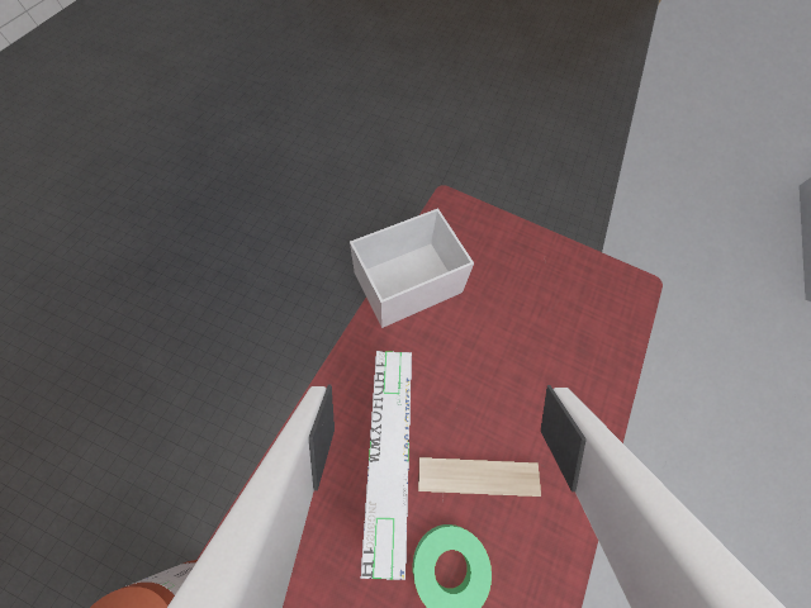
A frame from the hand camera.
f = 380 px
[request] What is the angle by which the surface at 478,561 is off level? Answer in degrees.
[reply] 0
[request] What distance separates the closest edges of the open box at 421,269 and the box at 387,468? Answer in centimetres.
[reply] 6
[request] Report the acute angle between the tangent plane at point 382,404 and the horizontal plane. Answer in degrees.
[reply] 0
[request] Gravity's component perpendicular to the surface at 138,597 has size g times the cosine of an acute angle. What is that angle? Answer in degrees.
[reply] 53
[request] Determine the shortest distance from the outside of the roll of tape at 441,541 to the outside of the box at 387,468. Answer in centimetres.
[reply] 1
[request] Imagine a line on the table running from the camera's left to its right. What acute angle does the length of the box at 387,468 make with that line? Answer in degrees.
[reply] 88
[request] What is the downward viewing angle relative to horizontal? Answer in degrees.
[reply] 65
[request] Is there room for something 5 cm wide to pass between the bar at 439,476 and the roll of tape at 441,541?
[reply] No
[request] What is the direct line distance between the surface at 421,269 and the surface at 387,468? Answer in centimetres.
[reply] 25
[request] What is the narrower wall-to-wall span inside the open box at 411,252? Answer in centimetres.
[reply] 8
